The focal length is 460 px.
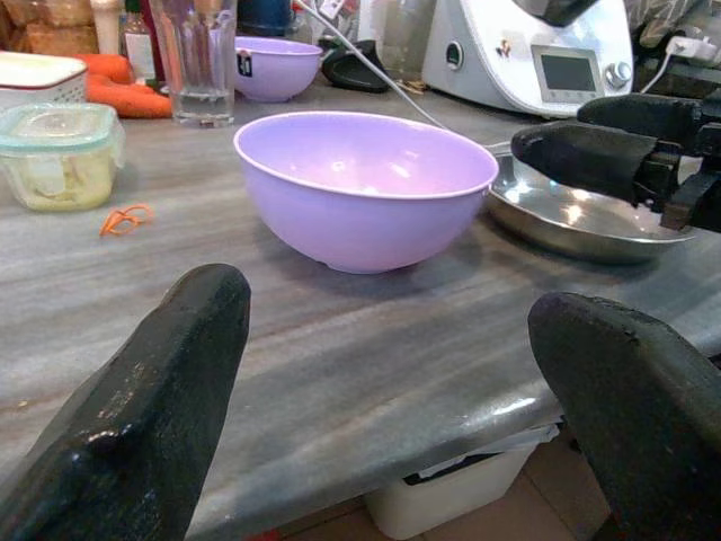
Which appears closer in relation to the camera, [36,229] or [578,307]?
[578,307]

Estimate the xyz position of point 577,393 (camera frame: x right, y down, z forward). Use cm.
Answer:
(4.0, 2.4, 8.5)

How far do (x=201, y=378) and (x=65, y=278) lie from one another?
0.658 ft

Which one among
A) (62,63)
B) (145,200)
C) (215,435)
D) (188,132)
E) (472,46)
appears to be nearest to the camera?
(215,435)

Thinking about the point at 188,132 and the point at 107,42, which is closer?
the point at 188,132

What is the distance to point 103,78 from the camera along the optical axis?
0.46 metres

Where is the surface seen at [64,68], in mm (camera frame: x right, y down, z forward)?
(-241, -161, 365)

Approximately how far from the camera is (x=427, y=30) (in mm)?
763

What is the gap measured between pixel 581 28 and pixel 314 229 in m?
0.65

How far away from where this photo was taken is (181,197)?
319 millimetres

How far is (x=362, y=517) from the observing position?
0.86m

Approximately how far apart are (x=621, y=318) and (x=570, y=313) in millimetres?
11

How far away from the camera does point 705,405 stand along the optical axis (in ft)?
0.20

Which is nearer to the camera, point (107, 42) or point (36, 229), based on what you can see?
point (36, 229)

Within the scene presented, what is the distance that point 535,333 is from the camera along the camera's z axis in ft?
0.34

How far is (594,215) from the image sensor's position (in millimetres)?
348

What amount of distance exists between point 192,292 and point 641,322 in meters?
0.08

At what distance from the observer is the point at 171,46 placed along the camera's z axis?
16.38 inches

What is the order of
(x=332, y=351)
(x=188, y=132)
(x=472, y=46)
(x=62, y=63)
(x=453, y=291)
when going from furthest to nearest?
1. (x=472, y=46)
2. (x=188, y=132)
3. (x=62, y=63)
4. (x=453, y=291)
5. (x=332, y=351)

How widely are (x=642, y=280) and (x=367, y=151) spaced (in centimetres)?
19.9

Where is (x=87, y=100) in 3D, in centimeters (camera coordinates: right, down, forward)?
(-26.3, -15.9, 43.0)

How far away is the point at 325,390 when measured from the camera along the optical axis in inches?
7.33

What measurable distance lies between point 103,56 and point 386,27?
0.45 meters
